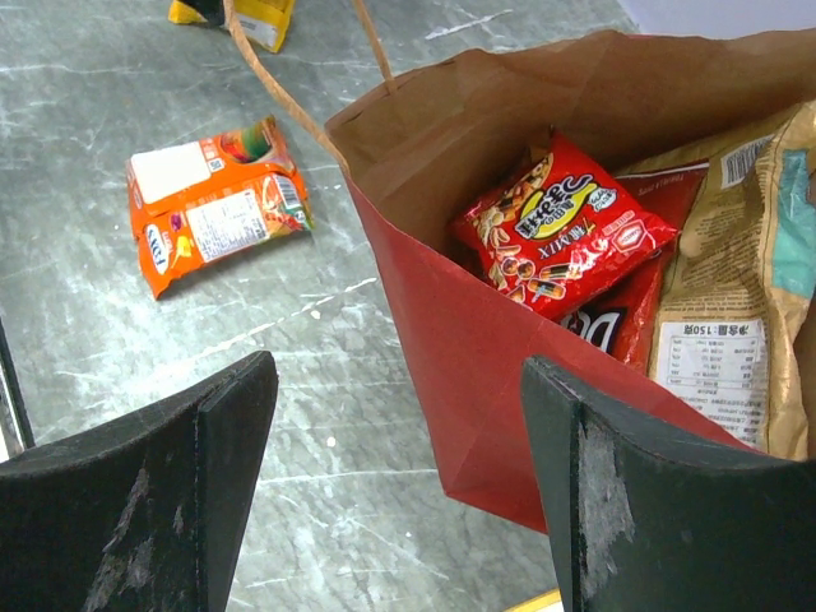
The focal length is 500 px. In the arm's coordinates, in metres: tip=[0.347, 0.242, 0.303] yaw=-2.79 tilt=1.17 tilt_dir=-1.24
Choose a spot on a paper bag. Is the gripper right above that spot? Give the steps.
Paper bag: pixel (435, 356)
Spot straight below the gripper: (402, 418)
Error right in the image ≈ 0.017 m
Error up in the image ≈ 0.023 m
Image right, in the arm's axes = (cos(yaw), sin(yaw)) = (cos(-2.79), sin(-2.79)) = (-0.939, -0.344)
Image up, in the arm's axes = (-sin(yaw), cos(yaw)) = (0.344, -0.939)
Move = error right × image right + error up × image up = 0.017 × (-0.939, -0.344) + 0.023 × (0.344, -0.939) = (-0.008, -0.027) m
Target = tip + move = (0.347, 0.242) + (-0.008, -0.027) = (0.339, 0.215) m
Distance to move = √((-0.008)² + (-0.027)²) = 0.028 m
Lined up (within 0.02 m)? 0.028 ≥ 0.02, so no
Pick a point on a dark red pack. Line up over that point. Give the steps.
Dark red pack: pixel (625, 325)
Spot straight below the gripper: (402, 418)
Error right in the image ≈ 0.128 m
Error up in the image ≈ 0.043 m
Image right, in the arm's axes = (cos(yaw), sin(yaw)) = (cos(-2.79), sin(-2.79)) = (-0.939, -0.344)
Image up, in the arm's axes = (-sin(yaw), cos(yaw)) = (0.344, -0.939)
Move = error right × image right + error up × image up = 0.128 × (-0.939, -0.344) + 0.043 × (0.344, -0.939) = (-0.105, -0.084) m
Target = tip + move = (0.347, 0.242) + (-0.105, -0.084) = (0.242, 0.158) m
Distance to move = √((-0.105)² + (-0.084)²) = 0.134 m
Lined up before the move (within 0.02 m)? 0.134 ≥ 0.02, so no
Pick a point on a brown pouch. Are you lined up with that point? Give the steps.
Brown pouch: pixel (733, 279)
Spot straight below the gripper: (402, 418)
Error right in the image ≈ 0.177 m
Error up in the image ≈ 0.062 m
Image right, in the arm's axes = (cos(yaw), sin(yaw)) = (cos(-2.79), sin(-2.79)) = (-0.939, -0.344)
Image up, in the arm's axes = (-sin(yaw), cos(yaw)) = (0.344, -0.939)
Move = error right × image right + error up × image up = 0.177 × (-0.939, -0.344) + 0.062 × (0.344, -0.939) = (-0.145, -0.119) m
Target = tip + move = (0.347, 0.242) + (-0.145, -0.119) = (0.202, 0.123) m
Distance to move = √((-0.145)² + (-0.119)²) = 0.188 m
Lined up (within 0.02 m)? 0.188 ≥ 0.02, so no
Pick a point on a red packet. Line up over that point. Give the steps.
Red packet: pixel (560, 230)
Spot straight below the gripper: (402, 418)
Error right in the image ≈ 0.097 m
Error up in the image ≈ 0.104 m
Image right, in the arm's axes = (cos(yaw), sin(yaw)) = (cos(-2.79), sin(-2.79)) = (-0.939, -0.344)
Image up, in the arm's axes = (-sin(yaw), cos(yaw)) = (0.344, -0.939)
Move = error right × image right + error up × image up = 0.097 × (-0.939, -0.344) + 0.104 × (0.344, -0.939) = (-0.055, -0.131) m
Target = tip + move = (0.347, 0.242) + (-0.055, -0.131) = (0.292, 0.111) m
Distance to move = √((-0.055)² + (-0.131)²) = 0.142 m
Lined up before the move (within 0.02 m)? 0.142 ≥ 0.02, so no
